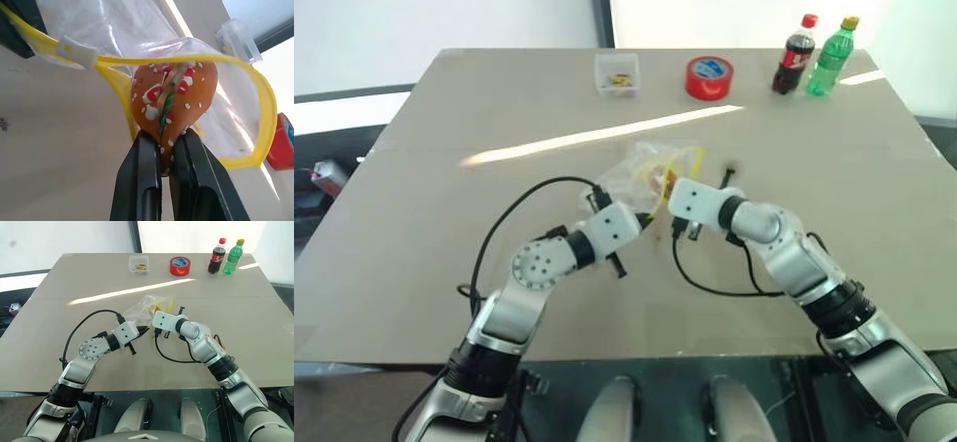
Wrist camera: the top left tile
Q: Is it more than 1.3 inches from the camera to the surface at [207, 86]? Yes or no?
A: yes
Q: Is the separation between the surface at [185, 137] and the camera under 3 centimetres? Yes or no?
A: no
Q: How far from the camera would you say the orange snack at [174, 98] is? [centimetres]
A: Looks like 7 centimetres.
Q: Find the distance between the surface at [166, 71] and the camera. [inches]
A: Somewhere near 3 inches.
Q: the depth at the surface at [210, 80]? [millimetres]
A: It's roughly 81 millimetres from the lens.
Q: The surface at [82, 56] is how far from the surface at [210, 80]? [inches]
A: Around 2 inches, point to point.
